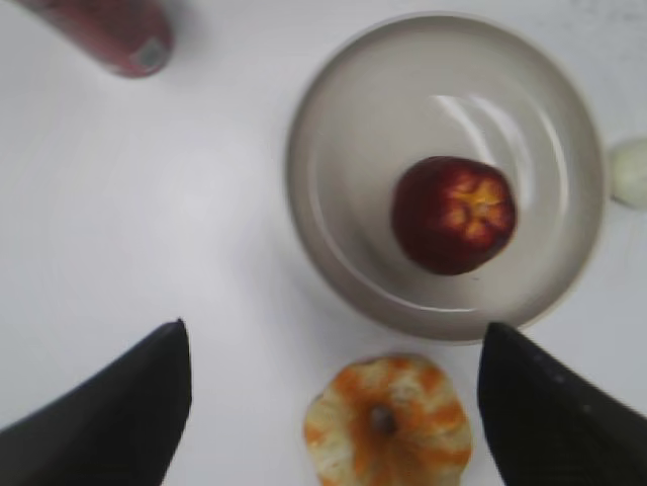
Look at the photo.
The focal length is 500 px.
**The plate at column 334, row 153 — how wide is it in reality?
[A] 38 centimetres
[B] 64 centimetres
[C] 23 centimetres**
[C]

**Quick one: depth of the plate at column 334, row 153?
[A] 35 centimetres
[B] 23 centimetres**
[A]

